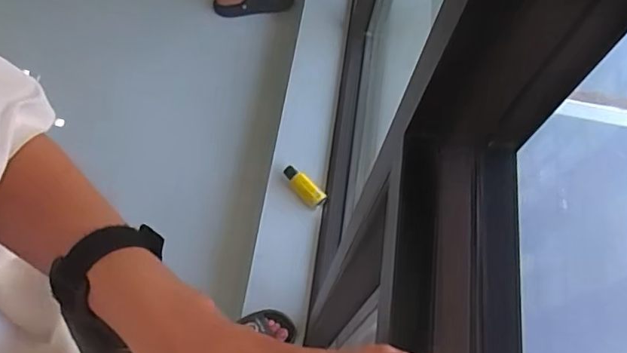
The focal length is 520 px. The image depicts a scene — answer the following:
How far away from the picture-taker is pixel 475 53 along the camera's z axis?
0.336 meters

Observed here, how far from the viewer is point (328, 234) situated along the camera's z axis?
185.6 cm

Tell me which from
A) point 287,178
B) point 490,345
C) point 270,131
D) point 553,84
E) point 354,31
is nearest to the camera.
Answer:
point 553,84

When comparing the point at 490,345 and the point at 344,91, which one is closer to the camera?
the point at 490,345

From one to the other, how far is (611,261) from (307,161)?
149.1cm

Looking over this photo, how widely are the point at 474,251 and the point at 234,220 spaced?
7.393 ft

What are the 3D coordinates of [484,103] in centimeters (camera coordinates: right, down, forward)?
(11.6, -4.9, 36.1)

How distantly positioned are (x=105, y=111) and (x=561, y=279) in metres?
2.387

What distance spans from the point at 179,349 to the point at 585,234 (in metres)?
2.595

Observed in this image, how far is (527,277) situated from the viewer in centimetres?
254.5

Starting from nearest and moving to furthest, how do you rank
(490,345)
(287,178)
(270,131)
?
(490,345) → (287,178) → (270,131)

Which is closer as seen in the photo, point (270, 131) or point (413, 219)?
point (413, 219)

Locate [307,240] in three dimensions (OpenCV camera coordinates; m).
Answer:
(-0.016, 0.173, 1.422)

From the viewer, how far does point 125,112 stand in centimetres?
262.1

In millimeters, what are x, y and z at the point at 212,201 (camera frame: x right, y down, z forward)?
(-515, 126, 2668)

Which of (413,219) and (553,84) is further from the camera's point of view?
(413,219)

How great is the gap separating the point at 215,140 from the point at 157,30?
569mm

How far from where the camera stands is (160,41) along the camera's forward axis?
2415 mm

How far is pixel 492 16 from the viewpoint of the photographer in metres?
0.306

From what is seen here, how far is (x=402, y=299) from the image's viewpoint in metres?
0.472

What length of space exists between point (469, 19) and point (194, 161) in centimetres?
241.1

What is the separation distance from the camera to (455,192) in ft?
1.375

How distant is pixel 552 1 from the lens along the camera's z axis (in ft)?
0.948
